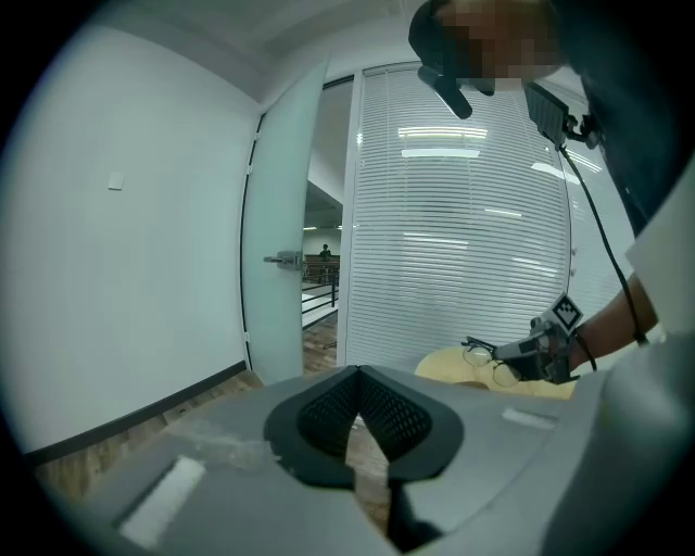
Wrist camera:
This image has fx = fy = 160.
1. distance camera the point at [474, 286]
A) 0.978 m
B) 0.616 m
B
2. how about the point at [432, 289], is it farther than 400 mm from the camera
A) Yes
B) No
A
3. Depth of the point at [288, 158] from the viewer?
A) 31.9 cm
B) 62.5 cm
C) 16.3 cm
B
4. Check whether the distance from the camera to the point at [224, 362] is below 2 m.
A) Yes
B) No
A
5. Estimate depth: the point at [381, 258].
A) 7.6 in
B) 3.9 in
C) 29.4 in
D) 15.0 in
C
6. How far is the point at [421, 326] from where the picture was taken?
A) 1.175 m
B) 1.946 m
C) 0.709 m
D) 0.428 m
C
